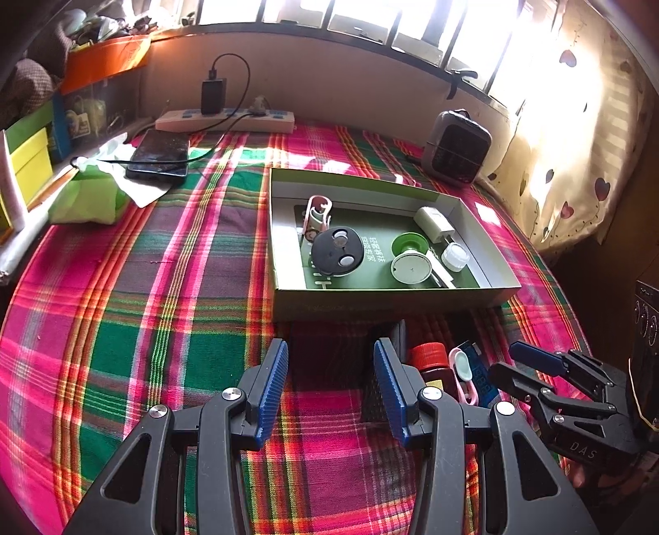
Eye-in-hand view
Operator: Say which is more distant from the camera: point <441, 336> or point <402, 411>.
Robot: point <441, 336>
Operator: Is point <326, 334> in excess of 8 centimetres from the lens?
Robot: yes
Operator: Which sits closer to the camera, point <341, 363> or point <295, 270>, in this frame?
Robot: point <341, 363>
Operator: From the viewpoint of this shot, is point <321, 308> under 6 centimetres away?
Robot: no
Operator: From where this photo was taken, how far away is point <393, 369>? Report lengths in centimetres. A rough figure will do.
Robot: about 9 centimetres
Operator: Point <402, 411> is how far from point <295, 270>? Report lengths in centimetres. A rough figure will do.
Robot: about 14 centimetres
